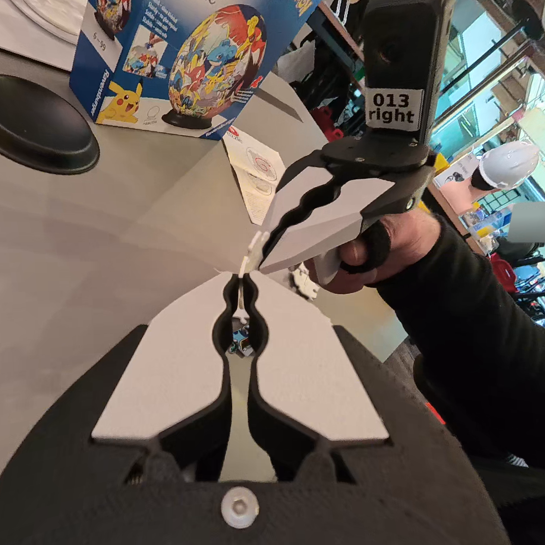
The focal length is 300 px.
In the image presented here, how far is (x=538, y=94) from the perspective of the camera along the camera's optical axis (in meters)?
5.740

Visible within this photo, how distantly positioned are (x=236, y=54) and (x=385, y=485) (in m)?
0.379

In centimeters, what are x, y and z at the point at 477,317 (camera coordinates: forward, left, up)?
(30.3, -18.8, -4.5)

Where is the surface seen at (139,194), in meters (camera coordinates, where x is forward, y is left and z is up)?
(0.266, 0.123, 0.068)

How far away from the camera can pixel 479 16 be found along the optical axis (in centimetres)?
571.3

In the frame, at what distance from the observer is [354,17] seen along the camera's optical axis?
2.829 metres

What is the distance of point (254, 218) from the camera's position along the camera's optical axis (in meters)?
0.388

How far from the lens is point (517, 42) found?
216.22 inches

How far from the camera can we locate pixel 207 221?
31.6 centimetres

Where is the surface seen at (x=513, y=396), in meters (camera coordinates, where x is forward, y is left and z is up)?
(0.312, -0.231, -0.125)

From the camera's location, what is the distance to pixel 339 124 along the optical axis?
13.350ft

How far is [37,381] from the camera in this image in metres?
0.138

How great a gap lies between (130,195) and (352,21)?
3.497 meters

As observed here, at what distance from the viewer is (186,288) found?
9.65 inches

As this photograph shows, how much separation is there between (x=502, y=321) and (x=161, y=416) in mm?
342
